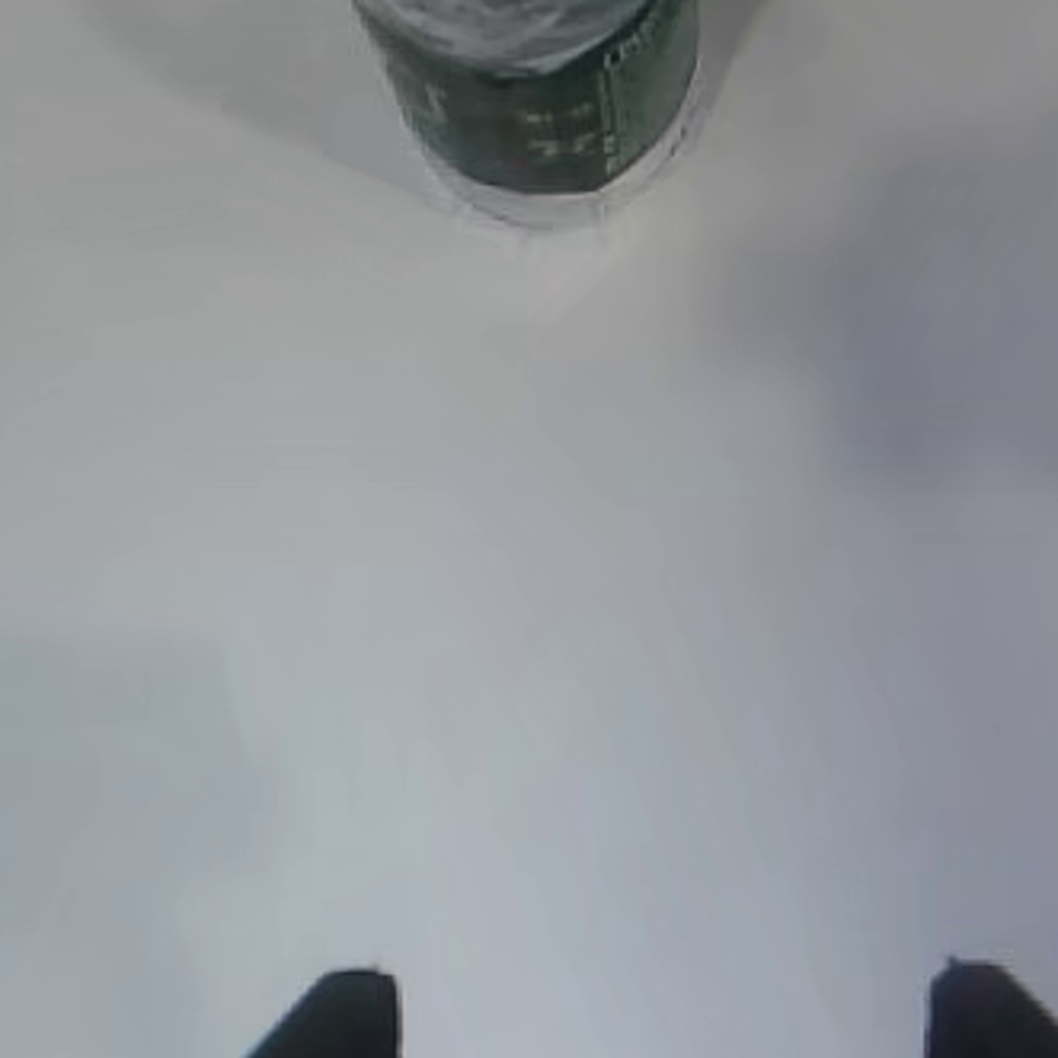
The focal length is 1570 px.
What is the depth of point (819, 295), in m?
0.323
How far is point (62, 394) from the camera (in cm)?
33.1
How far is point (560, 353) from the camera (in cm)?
32.5
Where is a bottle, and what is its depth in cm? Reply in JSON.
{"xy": [541, 65], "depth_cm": 24.8}
